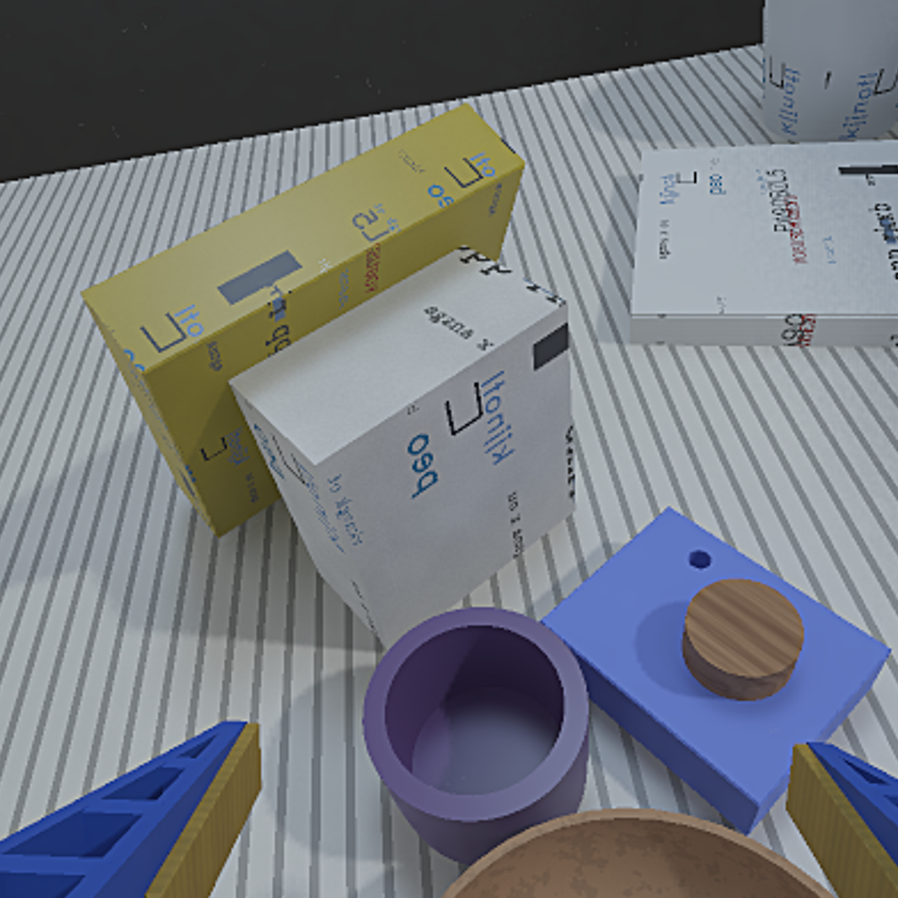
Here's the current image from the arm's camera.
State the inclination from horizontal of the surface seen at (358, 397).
0°
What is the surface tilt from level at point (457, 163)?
24°
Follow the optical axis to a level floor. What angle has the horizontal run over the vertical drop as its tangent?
45°
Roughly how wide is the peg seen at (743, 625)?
2.5 cm
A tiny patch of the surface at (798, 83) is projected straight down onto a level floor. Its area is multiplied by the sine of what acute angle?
7°
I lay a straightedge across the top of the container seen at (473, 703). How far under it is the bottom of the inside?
3.0 cm
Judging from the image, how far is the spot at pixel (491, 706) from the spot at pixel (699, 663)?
5.4 cm
